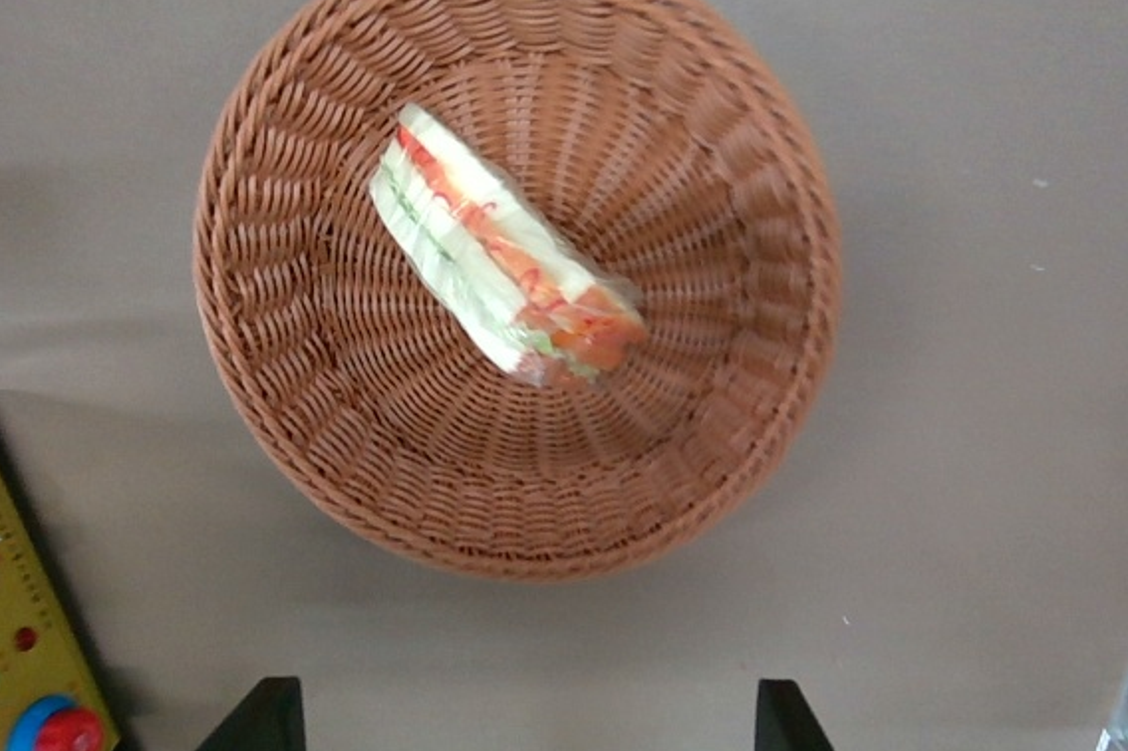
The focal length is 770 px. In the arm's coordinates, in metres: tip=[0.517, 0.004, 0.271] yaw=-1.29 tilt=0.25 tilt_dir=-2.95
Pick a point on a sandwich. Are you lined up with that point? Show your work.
Sandwich: pixel (505, 277)
Spot straight below the gripper: (577, 337)
Gap right in the picture ~ -0.022 m
Gap up in the picture ~ 0.056 m
Picture right, in the arm's axes = (cos(yaw), sin(yaw)) = (cos(-1.29), sin(-1.29)) = (0.277, -0.961)
Picture up, in the arm's axes = (-sin(yaw), cos(yaw)) = (0.961, 0.277)
Move = gap right * picture right + gap up * picture up = -0.022 * (0.277, -0.961) + 0.056 * (0.961, 0.277) = (0.048, 0.037) m
New position = tip + move = (0.517, 0.004) + (0.048, 0.037) = (0.565, 0.041) m
Distance to move = sqrt(0.048**2 + 0.037**2) = 0.061 m
Lined up (within 0.02 m)? 0.061 >= 0.02, so no
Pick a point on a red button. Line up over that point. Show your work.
Red button: pixel (70, 746)
Spot straight below the gripper: (577, 337)
Gap right in the picture ~ -0.298 m
Gap up in the picture ~ -0.222 m
Picture right, in the arm's axes = (cos(yaw), sin(yaw)) = (cos(-1.29), sin(-1.29)) = (0.277, -0.961)
Picture up, in the arm's axes = (-sin(yaw), cos(yaw)) = (0.961, 0.277)
Move = gap right * picture right + gap up * picture up = -0.298 * (0.277, -0.961) + (-0.222) * (0.961, 0.277) = (-0.296, 0.225) m
New position = tip + move = (0.517, 0.004) + (-0.296, 0.225) = (0.221, 0.229) m
Distance to move = sqrt((-0.296)**2 + 0.225**2) = 0.372 m
Lined up before the move (within 0.02 m)? 0.372 >= 0.02, so no
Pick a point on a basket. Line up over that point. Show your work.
Basket: pixel (350, 455)
Spot straight below the gripper: (577, 337)
Gap right in the picture ~ -0.121 m
Gap up in the picture ~ -0.054 m
Picture right, in the arm's axes = (cos(yaw), sin(yaw)) = (cos(-1.29), sin(-1.29)) = (0.277, -0.961)
Picture up, in the arm's axes = (-sin(yaw), cos(yaw)) = (0.961, 0.277)
Move = gap right * picture right + gap up * picture up = -0.121 * (0.277, -0.961) + (-0.054) * (0.961, 0.277) = (-0.085, 0.101) m
New position = tip + move = (0.517, 0.004) + (-0.085, 0.101) = (0.432, 0.105) m
Distance to move = sqrt((-0.085)**2 + 0.101**2) = 0.132 m
Lined up before the move (within 0.02 m)? 0.132 >= 0.02, so no
